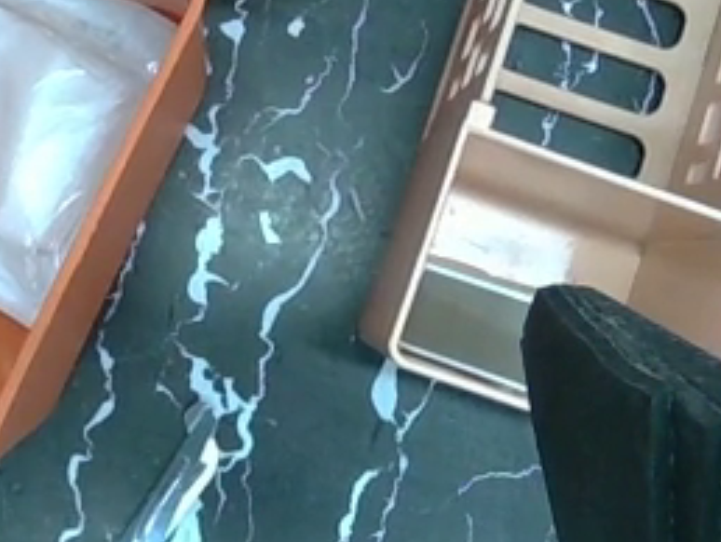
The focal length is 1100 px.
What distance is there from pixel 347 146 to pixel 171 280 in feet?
0.240

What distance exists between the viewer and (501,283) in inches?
13.08

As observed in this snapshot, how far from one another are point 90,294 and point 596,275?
16.7 cm

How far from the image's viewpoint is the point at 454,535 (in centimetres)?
36.9

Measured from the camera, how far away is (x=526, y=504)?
0.372 metres

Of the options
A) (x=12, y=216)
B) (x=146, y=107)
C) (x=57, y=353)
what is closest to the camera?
(x=146, y=107)

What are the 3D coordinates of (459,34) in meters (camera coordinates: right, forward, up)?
(0.032, 0.361, 0.078)

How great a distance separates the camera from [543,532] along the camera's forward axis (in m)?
0.372

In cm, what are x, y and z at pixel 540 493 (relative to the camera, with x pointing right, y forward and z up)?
(5.8, 37.2, -7.2)

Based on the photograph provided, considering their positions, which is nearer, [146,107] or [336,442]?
[146,107]

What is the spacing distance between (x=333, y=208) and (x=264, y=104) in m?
0.042

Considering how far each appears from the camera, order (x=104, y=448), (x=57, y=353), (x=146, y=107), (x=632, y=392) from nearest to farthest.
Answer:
(x=632, y=392) → (x=146, y=107) → (x=57, y=353) → (x=104, y=448)

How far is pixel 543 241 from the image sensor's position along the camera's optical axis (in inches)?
14.51

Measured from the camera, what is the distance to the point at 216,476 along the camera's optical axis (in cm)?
36.2

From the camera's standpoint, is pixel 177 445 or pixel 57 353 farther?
pixel 177 445

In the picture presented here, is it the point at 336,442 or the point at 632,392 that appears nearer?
the point at 632,392

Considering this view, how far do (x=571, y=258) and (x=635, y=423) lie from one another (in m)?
0.260

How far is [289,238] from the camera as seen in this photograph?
1.195ft

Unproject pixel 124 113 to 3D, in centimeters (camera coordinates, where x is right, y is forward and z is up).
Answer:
(-7.5, 34.2, 5.0)

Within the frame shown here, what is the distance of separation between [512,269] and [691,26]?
0.333 feet

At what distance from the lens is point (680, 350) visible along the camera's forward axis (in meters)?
0.119

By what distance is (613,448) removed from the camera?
0.396ft

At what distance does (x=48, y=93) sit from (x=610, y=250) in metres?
0.189
